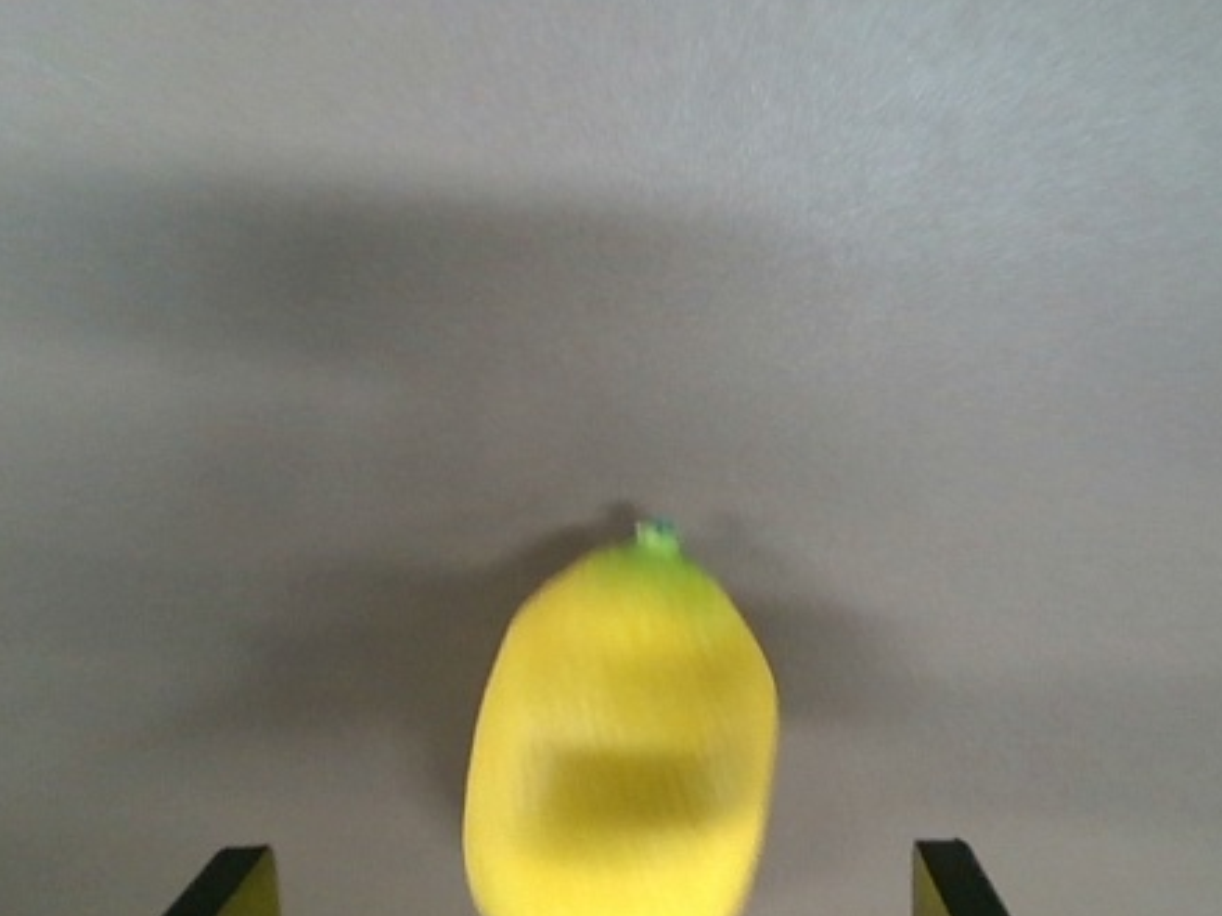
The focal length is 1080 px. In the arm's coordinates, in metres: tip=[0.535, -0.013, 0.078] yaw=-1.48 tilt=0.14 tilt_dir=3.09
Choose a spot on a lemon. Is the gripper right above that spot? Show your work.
Lemon: at (622, 767)
Spot straight below the gripper: (607, 782)
Offset right in the picture: about 0.002 m
Offset up in the picture: about 0.003 m
Picture right, in the arm's axes = (cos(yaw), sin(yaw)) = (cos(-1.48), sin(-1.48)) = (0.091, -0.996)
Picture up, in the arm's axes = (-sin(yaw), cos(yaw)) = (0.996, 0.091)
Move = offset right * picture right + offset up * picture up = 0.002 * (0.091, -0.996) + 0.003 * (0.996, 0.091) = (0.003, -0.002) m
Target = tip + move = (0.535, -0.013) + (0.003, -0.002) = (0.538, -0.015) m
Distance to move = sqrt(0.003^2 + (-0.002)^2) = 0.004 m
Lined up (within 0.02 m)? 0.004 < 0.02, so yes
